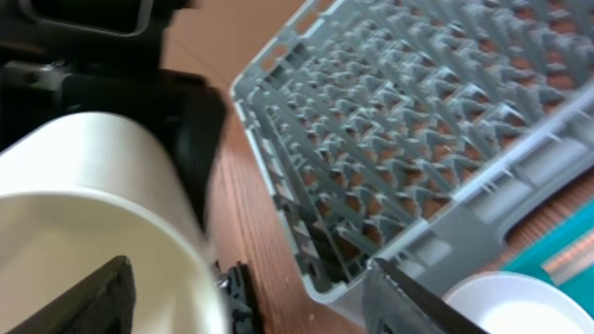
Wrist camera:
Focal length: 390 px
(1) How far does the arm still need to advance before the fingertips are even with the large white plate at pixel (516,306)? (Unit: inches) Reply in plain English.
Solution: The approach depth from the fingertips to the large white plate at pixel (516,306) is about 7in.
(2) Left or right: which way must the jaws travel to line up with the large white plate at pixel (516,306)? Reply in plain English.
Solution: The side of the gripper that the large white plate at pixel (516,306) is on is the right.
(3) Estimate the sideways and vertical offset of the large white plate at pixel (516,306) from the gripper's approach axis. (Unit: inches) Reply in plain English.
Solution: The in-plane displacement from the gripper axis to the large white plate at pixel (516,306) amounts to 9in right and 8in down.
